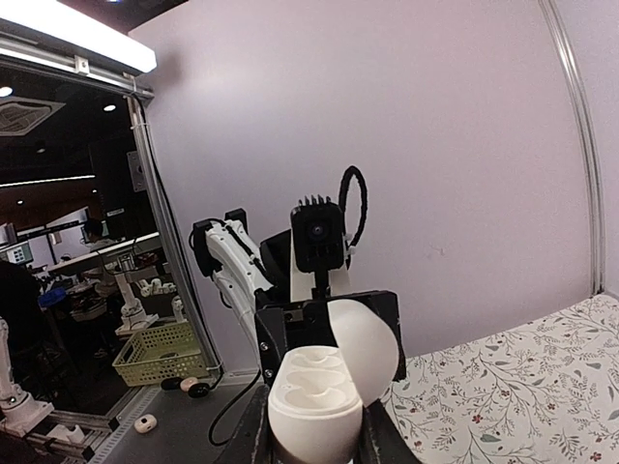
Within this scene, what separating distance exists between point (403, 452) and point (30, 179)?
17.729 feet

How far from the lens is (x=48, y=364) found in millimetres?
2261

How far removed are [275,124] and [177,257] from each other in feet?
1.21

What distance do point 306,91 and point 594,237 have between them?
786 millimetres

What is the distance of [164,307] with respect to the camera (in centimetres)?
123.0

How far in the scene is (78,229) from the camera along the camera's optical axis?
10.786ft

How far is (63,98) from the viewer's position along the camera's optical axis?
2.72 meters

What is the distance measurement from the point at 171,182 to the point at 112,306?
2.74 meters

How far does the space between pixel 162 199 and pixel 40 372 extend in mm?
2891

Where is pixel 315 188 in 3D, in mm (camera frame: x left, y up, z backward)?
(-11, 85, -678)

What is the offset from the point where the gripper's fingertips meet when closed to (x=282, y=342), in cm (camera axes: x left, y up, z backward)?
(1.8, -1.7, -10.1)

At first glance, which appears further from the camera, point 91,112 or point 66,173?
point 66,173

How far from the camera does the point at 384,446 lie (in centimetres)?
6.2

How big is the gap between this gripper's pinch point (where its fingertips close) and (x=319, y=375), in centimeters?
2.3

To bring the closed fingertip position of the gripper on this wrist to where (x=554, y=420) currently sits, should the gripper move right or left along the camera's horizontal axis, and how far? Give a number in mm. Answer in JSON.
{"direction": "right", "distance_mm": 366}

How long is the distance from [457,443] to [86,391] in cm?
300.7

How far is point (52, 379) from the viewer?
2.24 meters

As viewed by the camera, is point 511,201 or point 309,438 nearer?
point 309,438

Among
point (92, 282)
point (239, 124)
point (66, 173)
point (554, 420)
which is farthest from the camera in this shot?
point (66, 173)

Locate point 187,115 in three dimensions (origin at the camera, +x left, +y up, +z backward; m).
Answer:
(0.275, 0.256, -0.672)

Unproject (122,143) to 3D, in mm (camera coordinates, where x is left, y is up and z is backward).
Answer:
(510, 235, -776)

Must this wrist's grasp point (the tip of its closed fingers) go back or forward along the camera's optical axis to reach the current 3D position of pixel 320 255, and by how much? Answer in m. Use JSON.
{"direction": "forward", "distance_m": 0.143}

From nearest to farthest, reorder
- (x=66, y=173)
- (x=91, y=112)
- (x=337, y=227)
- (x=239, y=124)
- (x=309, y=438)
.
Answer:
1. (x=309, y=438)
2. (x=337, y=227)
3. (x=239, y=124)
4. (x=91, y=112)
5. (x=66, y=173)

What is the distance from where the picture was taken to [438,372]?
1.887 feet

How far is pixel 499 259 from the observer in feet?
2.19

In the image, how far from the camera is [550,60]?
22.16 inches

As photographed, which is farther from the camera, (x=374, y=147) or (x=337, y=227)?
(x=374, y=147)
